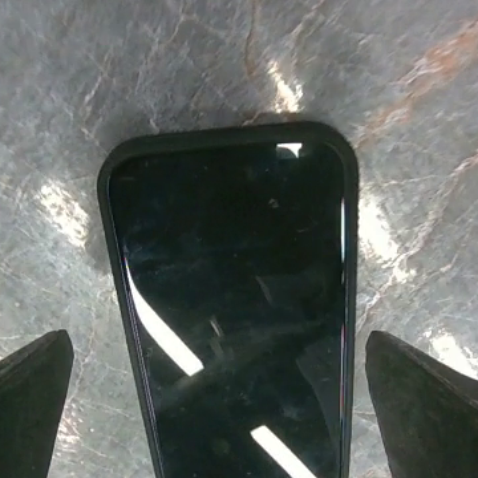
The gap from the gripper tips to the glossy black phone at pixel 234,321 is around 0.9in.
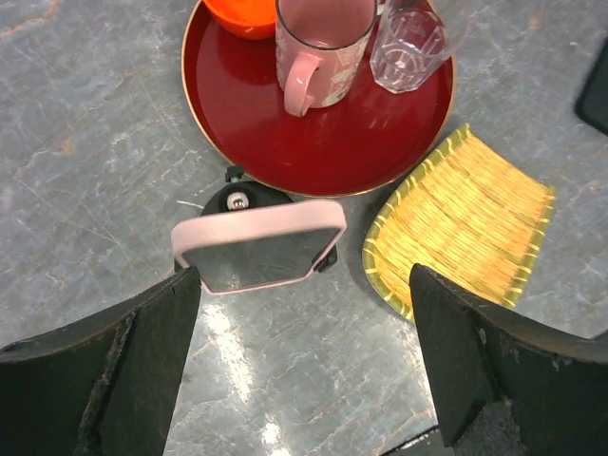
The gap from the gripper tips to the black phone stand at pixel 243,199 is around 3.9in.
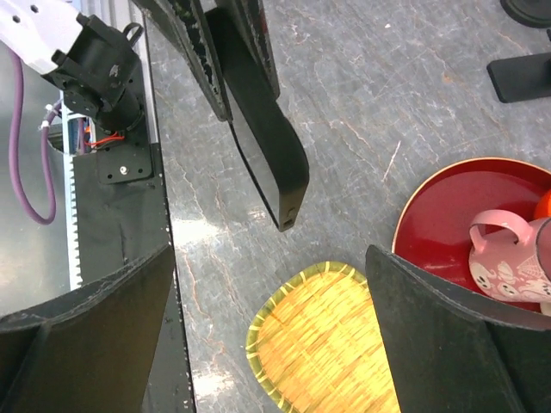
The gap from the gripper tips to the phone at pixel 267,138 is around 2.3in.
